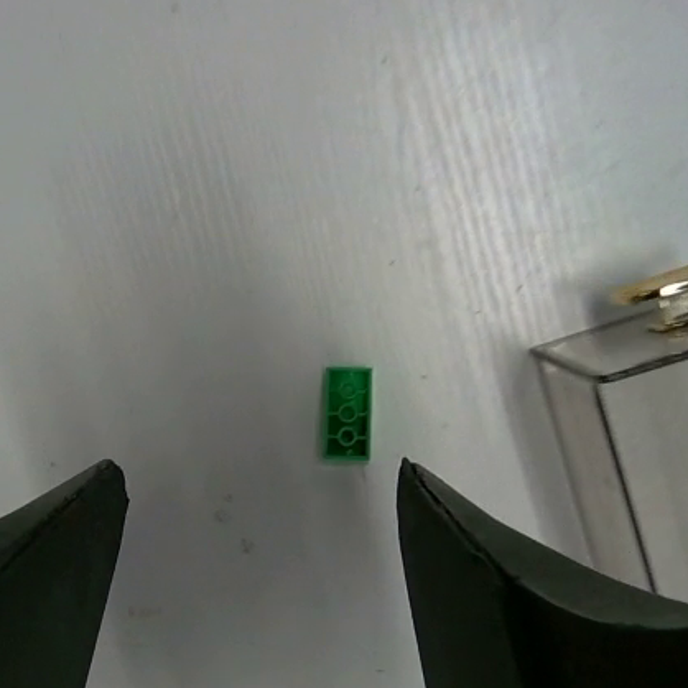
To reach the green brick at (346, 385), the hand has to go right.
Depth-wise, along the approach, the green brick at (346, 385) lies in front of the fingers by 0.066 metres.
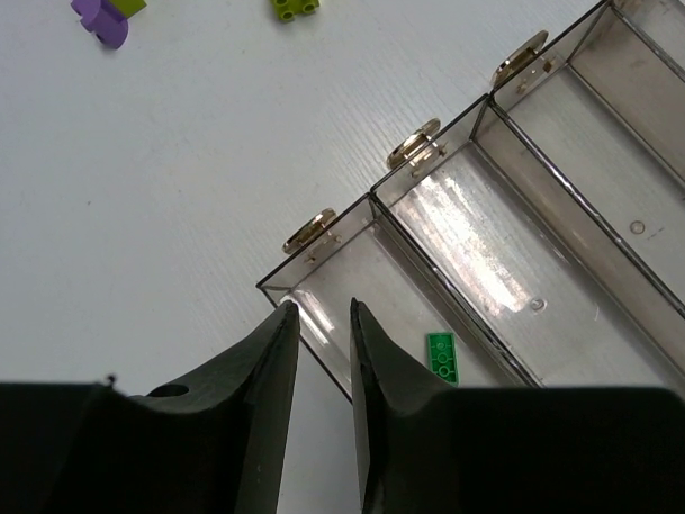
To reach the green lego at (290, 3), the hand has to go left.
Depth-wise, along the approach, the purple lego at (102, 20) lies in front of the fingers by 0.245 metres.
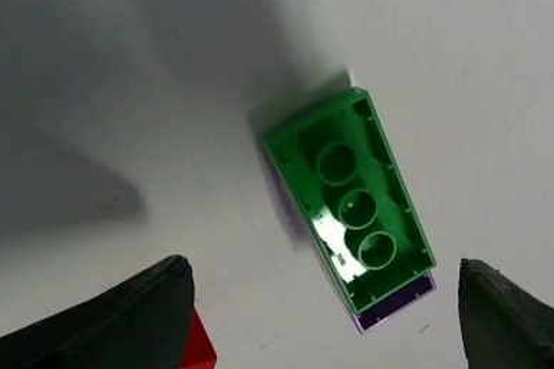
Depth-wise, along the approach, the green lego at (330, 154) lies in front of the fingers by 0.030 metres.
